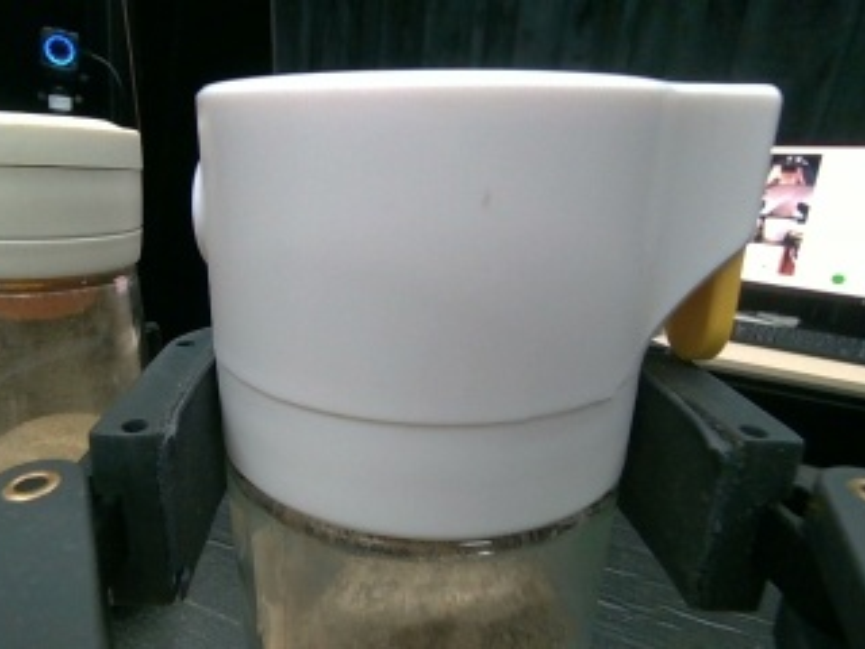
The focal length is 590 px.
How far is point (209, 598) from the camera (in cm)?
18.0
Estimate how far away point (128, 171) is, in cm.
14.4
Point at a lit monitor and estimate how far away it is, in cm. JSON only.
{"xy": [844, 231], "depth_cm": 182.2}
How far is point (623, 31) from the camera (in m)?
2.326
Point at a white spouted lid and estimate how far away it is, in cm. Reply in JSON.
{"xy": [439, 255], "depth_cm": 5.8}
